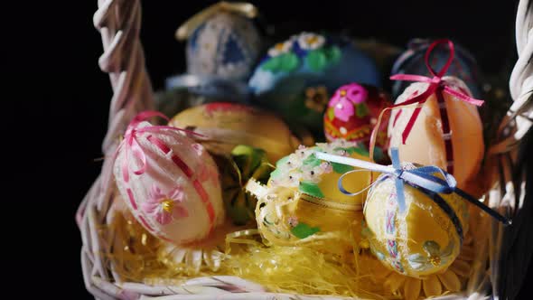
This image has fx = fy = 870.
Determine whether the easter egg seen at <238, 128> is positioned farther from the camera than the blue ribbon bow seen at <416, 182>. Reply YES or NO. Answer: YES.
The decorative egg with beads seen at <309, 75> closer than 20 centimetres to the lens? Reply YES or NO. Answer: NO.
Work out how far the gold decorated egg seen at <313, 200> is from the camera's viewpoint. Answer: 45.1 centimetres.
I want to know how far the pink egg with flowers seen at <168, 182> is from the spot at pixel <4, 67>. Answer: 26.8 centimetres.
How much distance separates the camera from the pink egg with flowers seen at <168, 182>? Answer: 46.8 centimetres.
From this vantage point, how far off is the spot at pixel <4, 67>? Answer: 67.4 centimetres.
